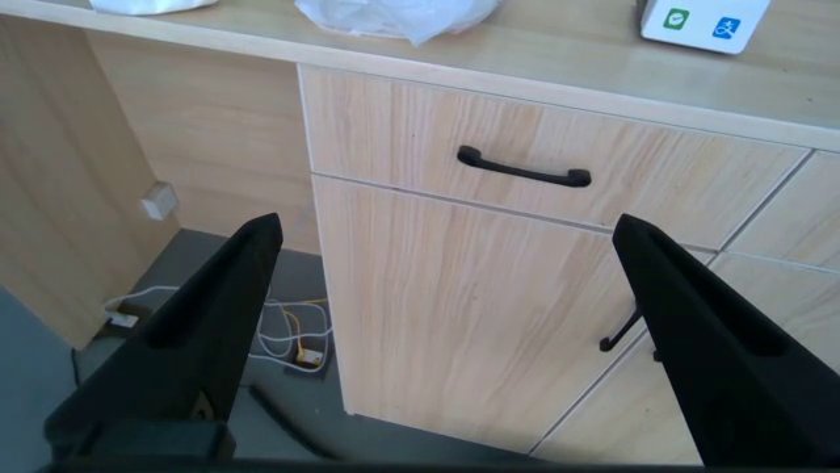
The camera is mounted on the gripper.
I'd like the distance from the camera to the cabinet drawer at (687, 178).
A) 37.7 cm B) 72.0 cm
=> A
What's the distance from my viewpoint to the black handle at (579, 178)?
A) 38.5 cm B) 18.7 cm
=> A
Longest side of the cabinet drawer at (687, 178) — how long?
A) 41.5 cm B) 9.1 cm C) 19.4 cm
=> A
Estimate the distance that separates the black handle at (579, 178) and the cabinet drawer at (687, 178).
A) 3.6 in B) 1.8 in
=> A
